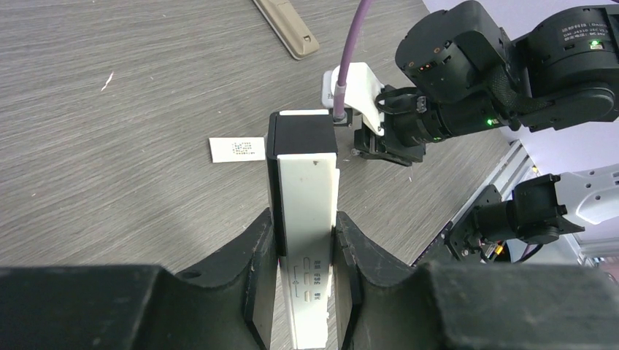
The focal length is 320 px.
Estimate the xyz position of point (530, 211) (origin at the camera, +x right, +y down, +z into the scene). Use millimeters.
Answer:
(314, 51, 445)

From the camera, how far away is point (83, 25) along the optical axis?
1.052 feet

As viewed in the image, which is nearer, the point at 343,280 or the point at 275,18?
the point at 343,280

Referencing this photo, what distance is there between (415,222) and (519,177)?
14.03 inches

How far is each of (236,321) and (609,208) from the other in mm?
492

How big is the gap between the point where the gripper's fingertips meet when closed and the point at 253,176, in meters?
0.226

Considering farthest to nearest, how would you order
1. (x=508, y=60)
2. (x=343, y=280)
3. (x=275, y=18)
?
(x=275, y=18)
(x=508, y=60)
(x=343, y=280)

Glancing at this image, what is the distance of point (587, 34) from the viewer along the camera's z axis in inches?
8.79

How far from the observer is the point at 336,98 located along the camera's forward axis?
291 mm

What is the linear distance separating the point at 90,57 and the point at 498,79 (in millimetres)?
377

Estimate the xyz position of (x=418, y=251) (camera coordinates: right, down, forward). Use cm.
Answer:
(16.1, 11.2, 46.3)

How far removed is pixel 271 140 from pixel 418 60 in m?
0.185

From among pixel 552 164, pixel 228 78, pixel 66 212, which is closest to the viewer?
pixel 66 212

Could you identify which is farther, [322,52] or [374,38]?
[374,38]

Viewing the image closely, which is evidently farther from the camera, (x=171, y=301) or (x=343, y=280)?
(x=343, y=280)

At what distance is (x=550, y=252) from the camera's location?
64.4 centimetres

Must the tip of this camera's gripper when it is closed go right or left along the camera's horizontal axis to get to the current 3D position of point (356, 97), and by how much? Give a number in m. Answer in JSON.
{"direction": "right", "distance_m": 0.048}

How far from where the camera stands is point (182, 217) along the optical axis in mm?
314

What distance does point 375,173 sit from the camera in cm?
46.7

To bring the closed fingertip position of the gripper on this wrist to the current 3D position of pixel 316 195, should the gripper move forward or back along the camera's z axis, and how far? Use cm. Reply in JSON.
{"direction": "back", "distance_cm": 4.0}

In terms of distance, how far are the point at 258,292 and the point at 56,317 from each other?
0.206ft

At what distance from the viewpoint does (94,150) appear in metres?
0.292

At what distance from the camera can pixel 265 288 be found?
10.5 centimetres

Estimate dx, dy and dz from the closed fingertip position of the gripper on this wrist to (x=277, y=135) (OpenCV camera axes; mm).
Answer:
(-8, -32, -43)

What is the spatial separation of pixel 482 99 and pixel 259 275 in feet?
0.844

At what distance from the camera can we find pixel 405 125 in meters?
0.334

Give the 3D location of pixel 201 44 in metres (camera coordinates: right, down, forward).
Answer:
(-0.133, -0.160, 0.383)
